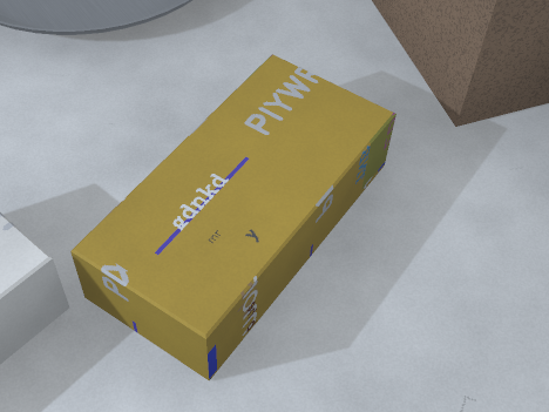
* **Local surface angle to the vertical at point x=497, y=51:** 0 deg
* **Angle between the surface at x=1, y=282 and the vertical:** 90 deg
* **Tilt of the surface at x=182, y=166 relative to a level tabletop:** 0 deg
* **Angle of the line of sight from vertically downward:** 38 deg
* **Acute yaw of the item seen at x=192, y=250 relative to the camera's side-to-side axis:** 56 deg
